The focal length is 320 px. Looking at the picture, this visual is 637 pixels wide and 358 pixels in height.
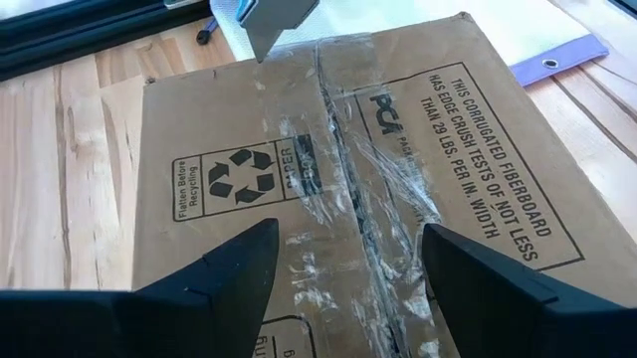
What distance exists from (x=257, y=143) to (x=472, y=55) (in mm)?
107

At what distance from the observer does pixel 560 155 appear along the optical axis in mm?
121

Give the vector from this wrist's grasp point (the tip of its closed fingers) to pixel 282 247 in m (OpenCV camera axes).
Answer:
(-0.024, 0.003, 0.001)

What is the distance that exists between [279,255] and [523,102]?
11.8 cm

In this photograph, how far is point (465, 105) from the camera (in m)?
0.136

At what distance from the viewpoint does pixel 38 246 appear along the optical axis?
247 millimetres

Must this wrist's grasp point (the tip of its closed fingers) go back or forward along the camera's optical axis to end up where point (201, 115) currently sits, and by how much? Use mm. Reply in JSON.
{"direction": "forward", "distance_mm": 32}

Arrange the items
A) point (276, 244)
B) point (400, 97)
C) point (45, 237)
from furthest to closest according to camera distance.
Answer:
point (45, 237)
point (400, 97)
point (276, 244)

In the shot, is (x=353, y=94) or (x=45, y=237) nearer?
(x=353, y=94)

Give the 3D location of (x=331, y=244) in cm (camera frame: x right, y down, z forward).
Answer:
(0.4, 2.1, 10.9)

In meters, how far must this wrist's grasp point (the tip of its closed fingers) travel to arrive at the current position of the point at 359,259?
0.007

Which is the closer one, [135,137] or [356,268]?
[356,268]

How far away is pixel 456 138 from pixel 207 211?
0.101m

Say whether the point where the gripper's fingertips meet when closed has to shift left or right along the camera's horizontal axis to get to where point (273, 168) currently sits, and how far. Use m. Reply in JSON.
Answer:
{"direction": "left", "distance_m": 0.029}

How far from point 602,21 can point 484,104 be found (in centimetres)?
33.6

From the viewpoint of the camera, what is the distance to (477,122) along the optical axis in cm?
13.2

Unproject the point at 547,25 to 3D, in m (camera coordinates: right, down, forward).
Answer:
(0.241, -0.168, 0.339)

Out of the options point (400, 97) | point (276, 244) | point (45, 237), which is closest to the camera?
point (276, 244)

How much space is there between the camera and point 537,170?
11.9 centimetres

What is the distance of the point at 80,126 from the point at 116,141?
1.83 inches

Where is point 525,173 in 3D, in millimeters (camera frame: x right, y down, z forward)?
(76, -3, 119)

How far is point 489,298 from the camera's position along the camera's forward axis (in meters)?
0.070

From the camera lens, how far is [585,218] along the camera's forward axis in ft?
0.359

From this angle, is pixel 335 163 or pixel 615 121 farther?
pixel 615 121

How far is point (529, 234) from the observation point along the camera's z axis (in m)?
0.109

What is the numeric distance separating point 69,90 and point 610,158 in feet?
1.667

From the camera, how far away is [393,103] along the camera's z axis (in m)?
0.139
